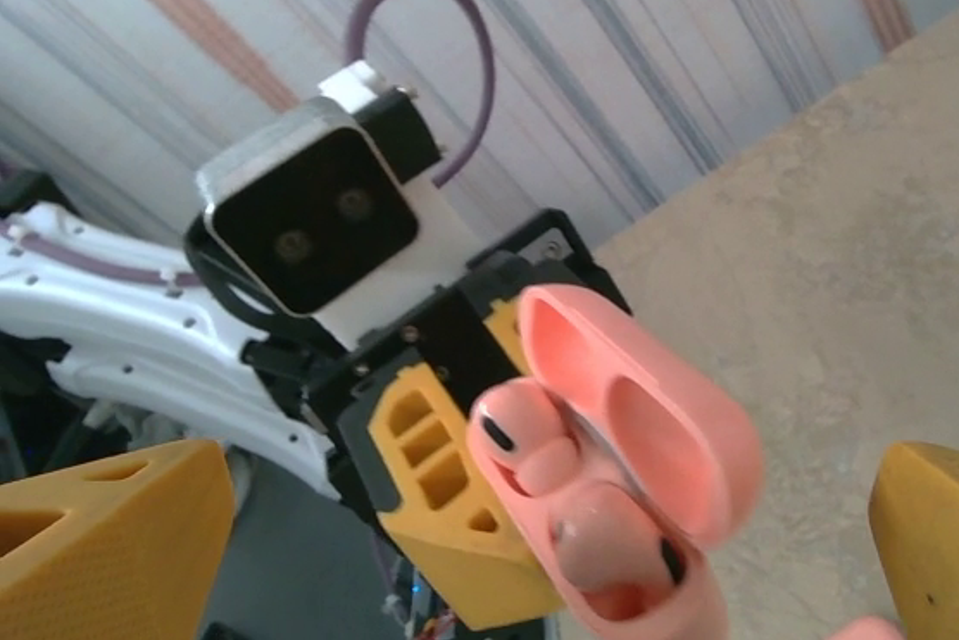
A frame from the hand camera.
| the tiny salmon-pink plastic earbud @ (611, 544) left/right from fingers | 0.01 m right. |
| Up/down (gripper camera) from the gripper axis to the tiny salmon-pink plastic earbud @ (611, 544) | Down. |
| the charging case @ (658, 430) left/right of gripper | Right. |
